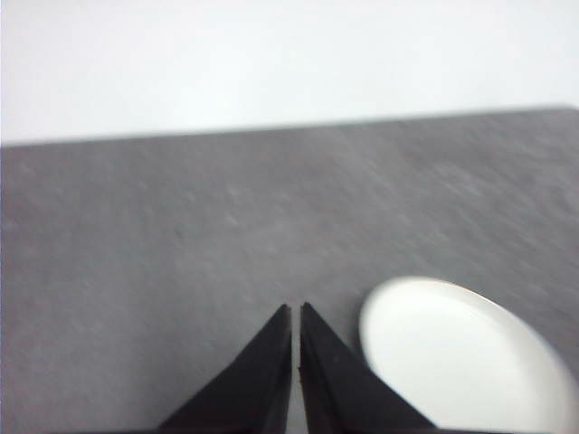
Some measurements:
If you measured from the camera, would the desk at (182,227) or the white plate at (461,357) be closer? The white plate.
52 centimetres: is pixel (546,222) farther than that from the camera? Yes.
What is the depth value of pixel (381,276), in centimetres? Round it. 53 centimetres.
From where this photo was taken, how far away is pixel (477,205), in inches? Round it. 27 inches.
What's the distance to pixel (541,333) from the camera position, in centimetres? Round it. 48 centimetres.
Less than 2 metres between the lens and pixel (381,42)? Yes.
